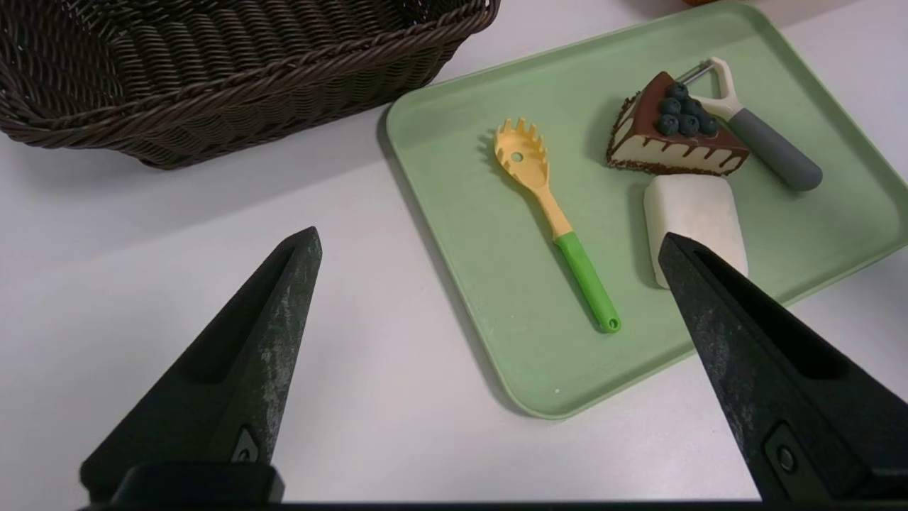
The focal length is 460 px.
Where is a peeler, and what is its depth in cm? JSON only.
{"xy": [770, 146], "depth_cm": 36.6}
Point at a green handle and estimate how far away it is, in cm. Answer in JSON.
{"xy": [569, 242], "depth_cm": 32.5}
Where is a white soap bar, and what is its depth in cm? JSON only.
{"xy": [689, 201], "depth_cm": 32.9}
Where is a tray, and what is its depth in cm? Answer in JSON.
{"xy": [818, 233], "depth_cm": 36.1}
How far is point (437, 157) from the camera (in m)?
0.355
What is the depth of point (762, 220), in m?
0.361
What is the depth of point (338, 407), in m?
0.290
